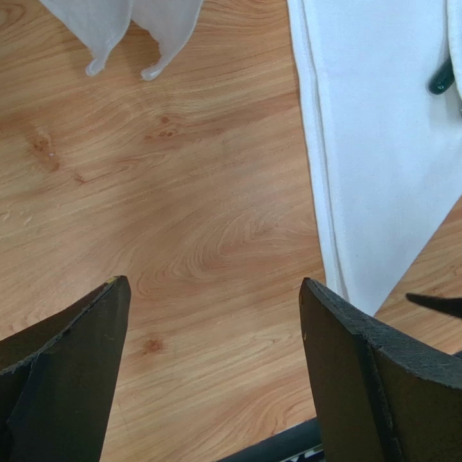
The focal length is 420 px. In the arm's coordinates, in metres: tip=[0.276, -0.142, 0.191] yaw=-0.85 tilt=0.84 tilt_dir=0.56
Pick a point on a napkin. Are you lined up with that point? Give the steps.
Napkin: pixel (403, 142)
Spot straight below the gripper: (175, 247)
Error right in the picture ≈ 0.195 m
Error up in the picture ≈ 0.089 m
Picture right, in the arm's axes = (cos(yaw), sin(yaw)) = (cos(-0.85), sin(-0.85)) = (0.660, -0.751)
Picture up, in the arm's axes = (-sin(yaw), cos(yaw)) = (0.751, 0.660)
Move = error right × picture right + error up × picture up = 0.195 × (0.660, -0.751) + 0.089 × (0.751, 0.660) = (0.196, -0.088) m
Goal = tip + move = (0.276, -0.142) + (0.196, -0.088) = (0.472, -0.230) m
Length of the move = √(0.196² + (-0.088)²) = 0.215 m
Lined up (within 0.02 m)? 0.215 ≥ 0.02, so no
